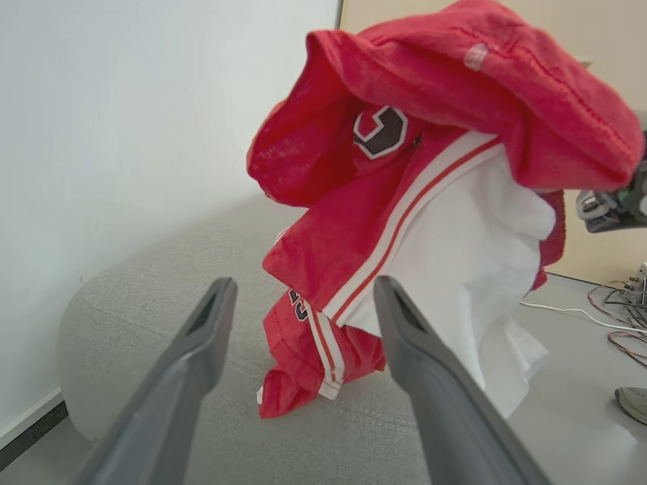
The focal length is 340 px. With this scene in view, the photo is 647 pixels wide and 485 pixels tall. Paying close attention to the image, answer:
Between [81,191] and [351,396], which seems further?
[81,191]

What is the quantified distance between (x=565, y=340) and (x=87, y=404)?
1.261m

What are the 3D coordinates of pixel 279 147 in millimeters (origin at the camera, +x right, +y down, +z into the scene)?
(-25, -54, 197)

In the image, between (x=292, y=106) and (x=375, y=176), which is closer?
(x=292, y=106)

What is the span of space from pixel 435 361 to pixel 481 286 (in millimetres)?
126

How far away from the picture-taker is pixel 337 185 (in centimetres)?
22.1

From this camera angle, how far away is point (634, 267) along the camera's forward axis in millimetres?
1376

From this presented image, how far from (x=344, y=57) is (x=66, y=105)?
539 millimetres

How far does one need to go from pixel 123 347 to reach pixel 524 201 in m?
0.439

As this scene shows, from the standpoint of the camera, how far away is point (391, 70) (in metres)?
0.153

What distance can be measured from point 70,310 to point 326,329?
0.405 meters

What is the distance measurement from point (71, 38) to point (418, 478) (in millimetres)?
725

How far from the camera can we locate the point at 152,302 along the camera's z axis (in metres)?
0.429

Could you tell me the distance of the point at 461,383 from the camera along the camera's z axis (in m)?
0.070

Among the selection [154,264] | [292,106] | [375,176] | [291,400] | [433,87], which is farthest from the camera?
[154,264]

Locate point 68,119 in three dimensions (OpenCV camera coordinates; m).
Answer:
(-0.393, -0.192, 0.501)

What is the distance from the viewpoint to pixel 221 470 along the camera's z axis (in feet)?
1.236

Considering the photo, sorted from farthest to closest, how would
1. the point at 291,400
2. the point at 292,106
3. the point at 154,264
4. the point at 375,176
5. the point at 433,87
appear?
1. the point at 154,264
2. the point at 291,400
3. the point at 375,176
4. the point at 292,106
5. the point at 433,87

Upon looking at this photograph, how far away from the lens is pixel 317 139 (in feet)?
0.649

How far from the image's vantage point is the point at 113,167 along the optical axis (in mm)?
602

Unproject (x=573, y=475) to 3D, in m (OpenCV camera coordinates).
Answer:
(0.488, 0.453, 0.651)

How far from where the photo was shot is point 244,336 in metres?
0.396

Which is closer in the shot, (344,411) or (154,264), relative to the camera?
(344,411)
